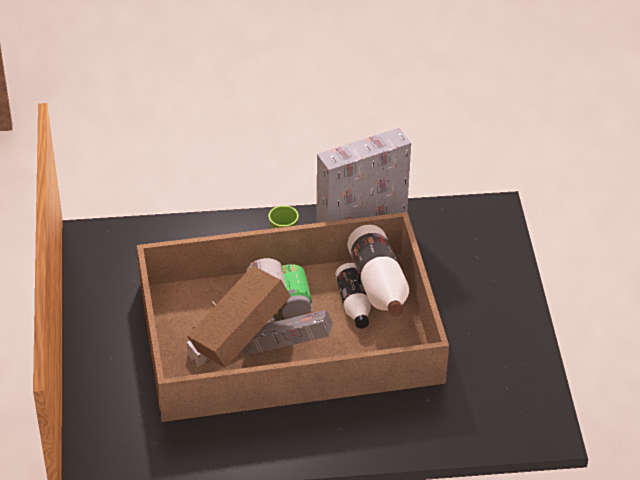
**The box located at (239, 316) — depth?**
Around 3.63 m

**Need depth of the bottle located at (353, 294) from the camera.**
Around 3.82 m

**In this picture, how far from the camera is pixel (175, 364)?**
Around 3.75 m

